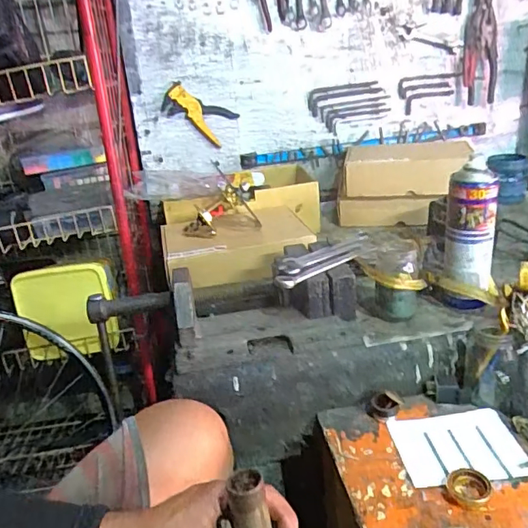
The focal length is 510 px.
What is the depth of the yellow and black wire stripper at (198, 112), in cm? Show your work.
Opposite edges: (173, 83), (236, 120)
Real size ≈ 17.0 cm
Apparent size = √((236 - 173)² + (120 - 83)²) = 73 px
Distance = focal length · real size / apparent size = 510 · 17.0 / 73 = 118.8 cm
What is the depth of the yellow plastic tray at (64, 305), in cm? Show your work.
Opposite edges: (16, 313), (112, 295)
Real size ≈ 20.3 cm
Apparent size = √((112 - 16)² + (313 - 295)²) = 98 px
Distance = focal length · real size / apparent size = 510 · 20.3 / 98 = 105.6 cm
